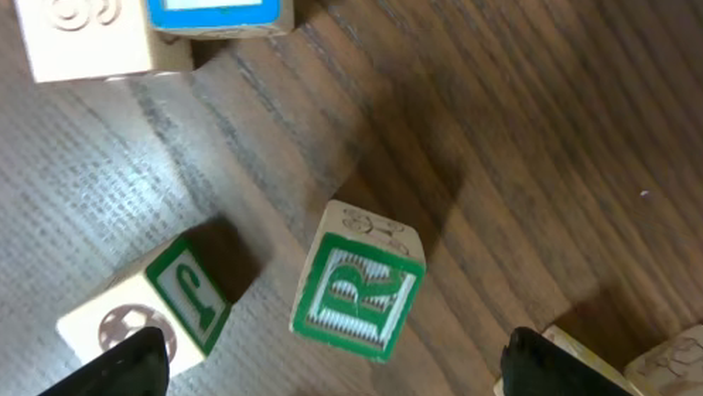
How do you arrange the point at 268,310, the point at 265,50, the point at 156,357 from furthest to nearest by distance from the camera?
1. the point at 268,310
2. the point at 265,50
3. the point at 156,357

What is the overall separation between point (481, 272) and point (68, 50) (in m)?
0.130

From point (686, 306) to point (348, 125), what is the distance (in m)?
0.124

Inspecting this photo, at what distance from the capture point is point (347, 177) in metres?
0.141

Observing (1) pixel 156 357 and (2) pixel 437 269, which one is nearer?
(1) pixel 156 357

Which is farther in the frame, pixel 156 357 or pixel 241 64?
pixel 241 64

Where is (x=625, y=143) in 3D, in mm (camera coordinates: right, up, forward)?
(81, 16, 139)

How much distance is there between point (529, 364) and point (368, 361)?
3.30 inches

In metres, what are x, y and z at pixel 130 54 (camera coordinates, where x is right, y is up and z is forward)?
(-0.051, 0.033, 0.102)

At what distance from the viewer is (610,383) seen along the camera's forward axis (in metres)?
0.070

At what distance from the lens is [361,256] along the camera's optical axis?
115 millimetres

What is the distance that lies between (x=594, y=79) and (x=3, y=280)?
0.198 meters

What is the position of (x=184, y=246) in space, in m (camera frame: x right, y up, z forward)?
(-0.052, -0.015, 0.141)

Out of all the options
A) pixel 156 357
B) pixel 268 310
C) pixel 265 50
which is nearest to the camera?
pixel 156 357

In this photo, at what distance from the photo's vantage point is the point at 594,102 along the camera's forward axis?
0.136 metres

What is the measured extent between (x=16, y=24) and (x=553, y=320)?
190mm

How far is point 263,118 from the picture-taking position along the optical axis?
0.136m

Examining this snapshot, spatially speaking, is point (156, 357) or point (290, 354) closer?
point (156, 357)

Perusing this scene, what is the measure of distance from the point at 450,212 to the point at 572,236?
0.039 meters

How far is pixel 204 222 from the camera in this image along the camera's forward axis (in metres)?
0.144

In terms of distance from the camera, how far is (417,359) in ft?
0.515

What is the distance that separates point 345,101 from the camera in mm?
135

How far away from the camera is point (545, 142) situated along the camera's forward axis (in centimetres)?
13.9
